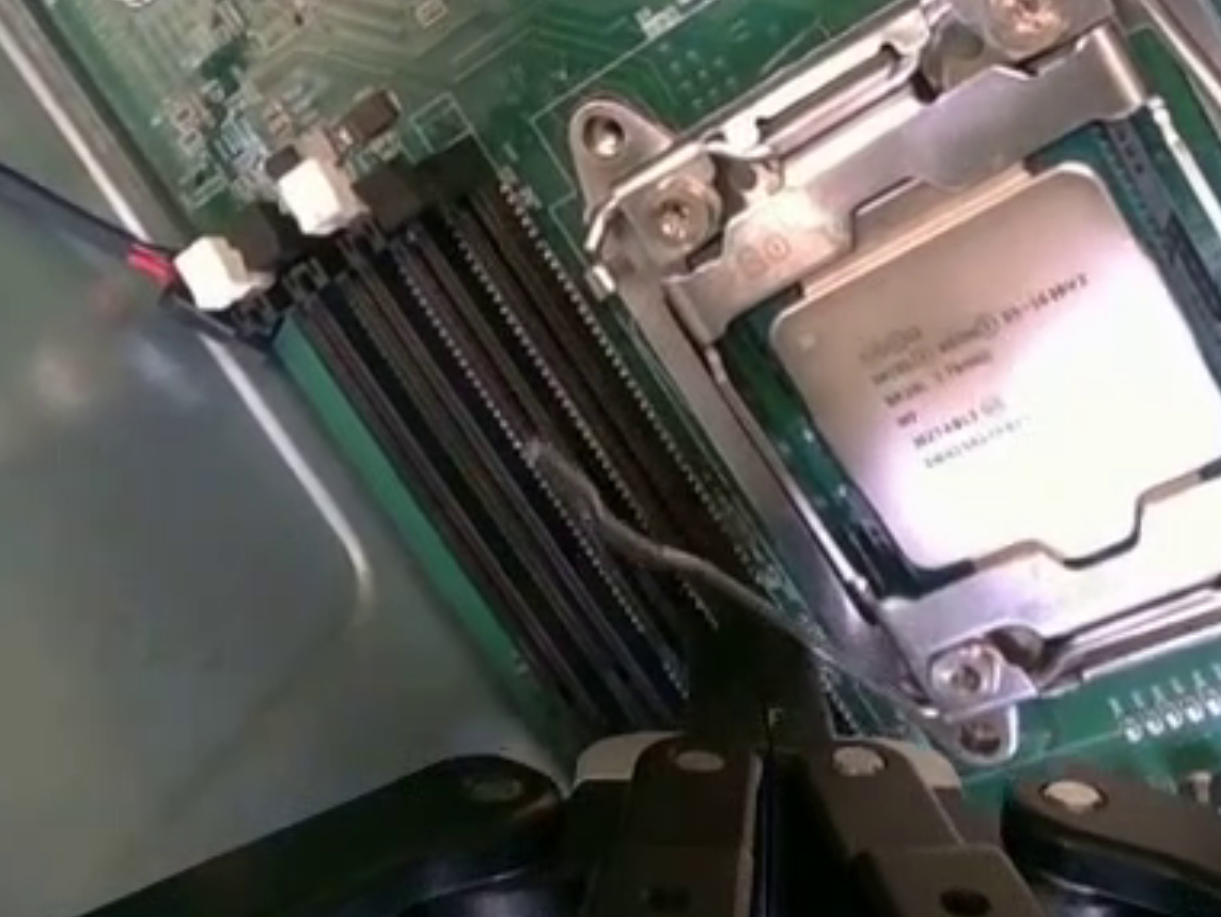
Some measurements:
The cpu should sit in the middle of the final image. Adding canvas is not allowed, only trimming: which side, right or left? Answer: Left.
If the robot was trying to centre the cpu, did its aim overshoot to the right? Answer: No.
